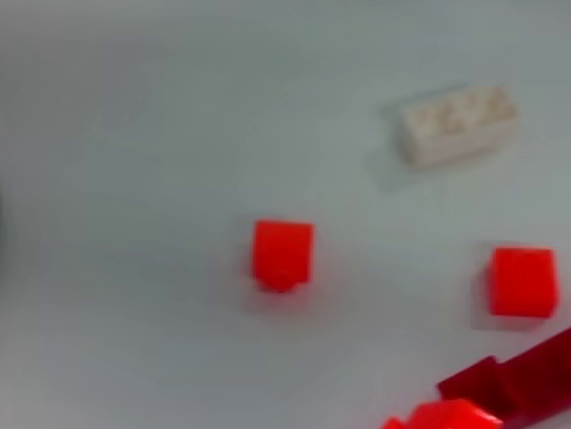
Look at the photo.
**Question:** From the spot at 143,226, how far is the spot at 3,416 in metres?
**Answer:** 0.065

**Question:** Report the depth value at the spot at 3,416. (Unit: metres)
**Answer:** 0.244

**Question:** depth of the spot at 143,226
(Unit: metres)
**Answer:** 0.276

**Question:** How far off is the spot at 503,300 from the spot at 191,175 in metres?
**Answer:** 0.096

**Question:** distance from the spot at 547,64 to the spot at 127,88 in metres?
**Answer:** 0.133

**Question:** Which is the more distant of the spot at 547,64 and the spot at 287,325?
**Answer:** spot at 547,64

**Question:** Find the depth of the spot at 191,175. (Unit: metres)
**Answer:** 0.287

